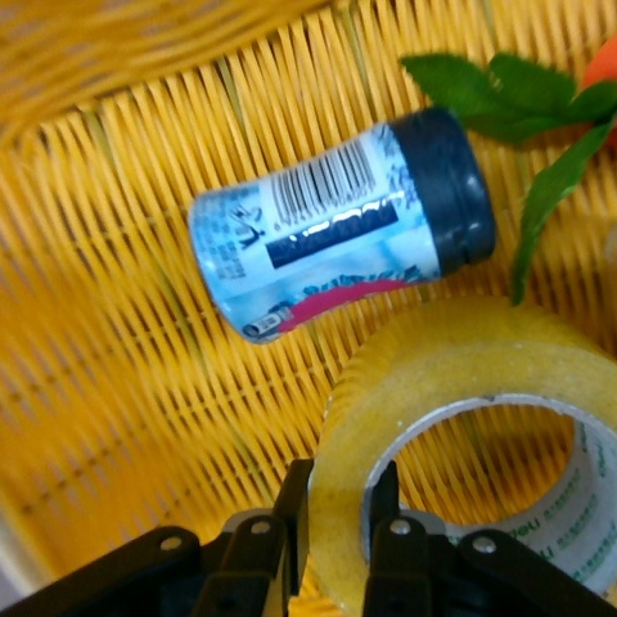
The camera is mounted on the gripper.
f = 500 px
### Compared with the spot now at the image centre, does the tape slip out of the picture later or earlier when the camera turns left?
earlier

### To centre the tape in the next shot, should the wrist yaw right or left?
right

